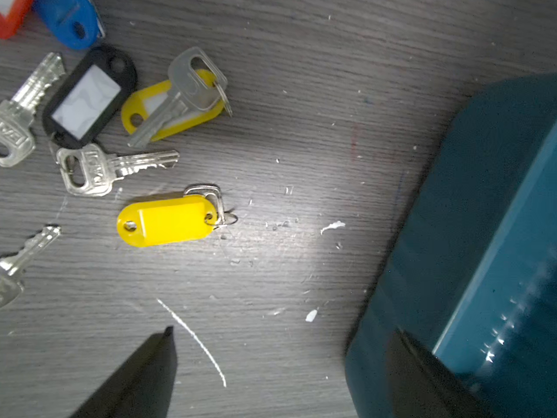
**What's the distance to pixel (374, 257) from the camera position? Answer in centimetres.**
19.4

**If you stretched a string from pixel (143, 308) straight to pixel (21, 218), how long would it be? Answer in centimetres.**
7.4

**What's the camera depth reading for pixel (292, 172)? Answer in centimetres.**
16.1

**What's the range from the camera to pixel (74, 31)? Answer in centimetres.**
11.2

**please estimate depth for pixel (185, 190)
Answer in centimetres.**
15.1

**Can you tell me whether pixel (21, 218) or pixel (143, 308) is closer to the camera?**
pixel (21, 218)

